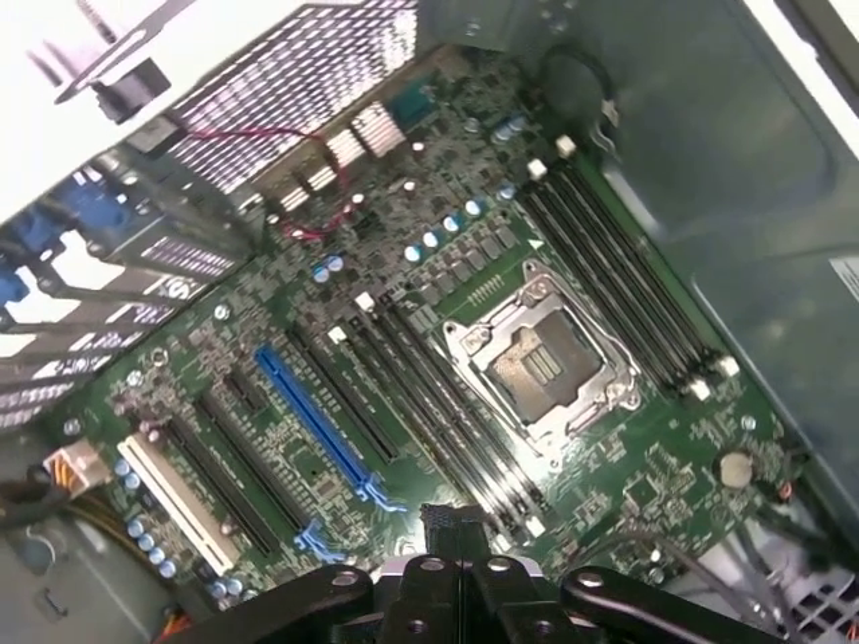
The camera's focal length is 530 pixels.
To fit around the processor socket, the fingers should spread 0.077 metres.
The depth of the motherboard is 0.286 metres.
